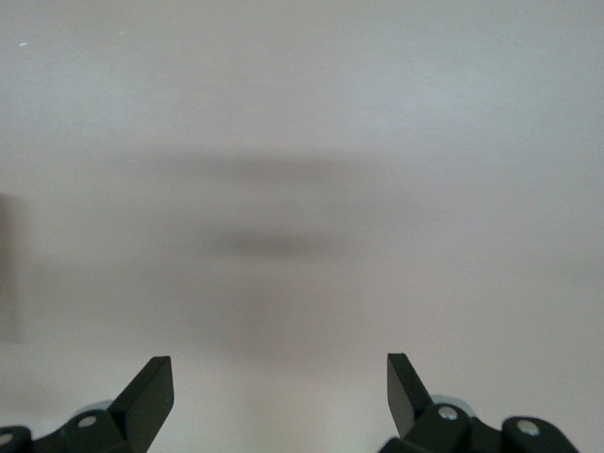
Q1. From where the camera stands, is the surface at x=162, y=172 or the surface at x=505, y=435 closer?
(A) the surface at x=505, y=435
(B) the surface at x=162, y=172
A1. (A) the surface at x=505, y=435

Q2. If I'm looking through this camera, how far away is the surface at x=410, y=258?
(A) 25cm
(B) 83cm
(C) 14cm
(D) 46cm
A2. (D) 46cm

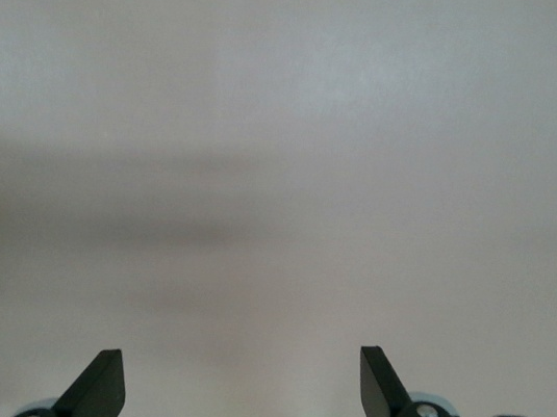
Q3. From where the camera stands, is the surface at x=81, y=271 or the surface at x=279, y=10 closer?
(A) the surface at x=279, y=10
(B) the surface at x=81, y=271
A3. (A) the surface at x=279, y=10

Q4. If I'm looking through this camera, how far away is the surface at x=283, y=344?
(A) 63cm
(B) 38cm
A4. (A) 63cm

